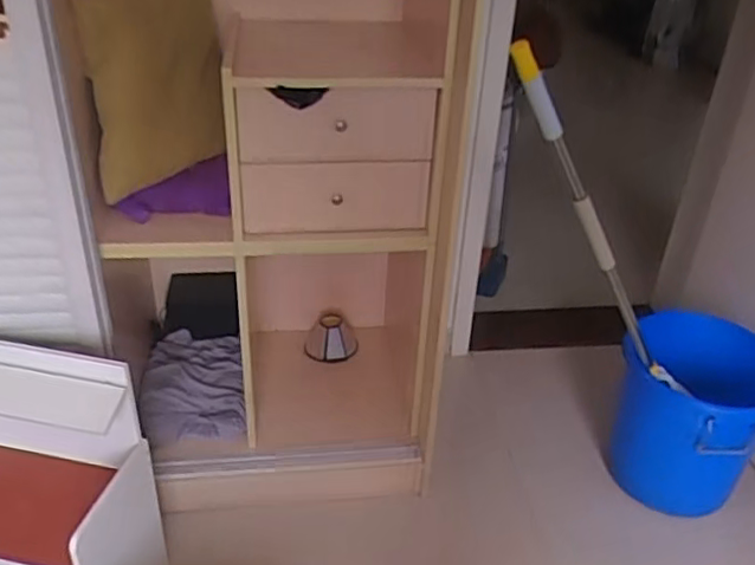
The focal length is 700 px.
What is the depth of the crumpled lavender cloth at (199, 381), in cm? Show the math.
Edge pixels: (184, 329), (185, 440)
Real span ≈ 28.3 cm
Span in pixels = √((185 - 184)² + (440 - 329)²) = 111 px
Depth = focal length × real span / span in pixels = 700 × 28.3 / 111 = 178.5 cm
